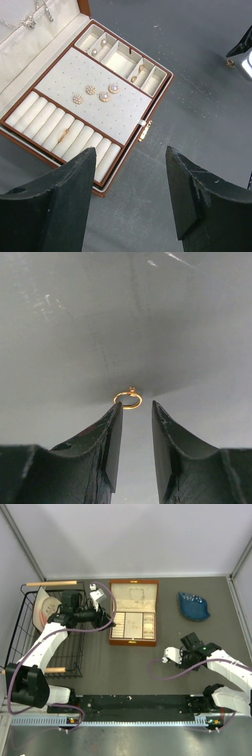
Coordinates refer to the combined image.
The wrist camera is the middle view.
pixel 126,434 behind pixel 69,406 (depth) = 1 inch
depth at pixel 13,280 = 4 inches
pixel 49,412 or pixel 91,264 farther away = Pixel 49,412
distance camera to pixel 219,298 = 5 inches
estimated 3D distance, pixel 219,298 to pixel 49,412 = 5 inches
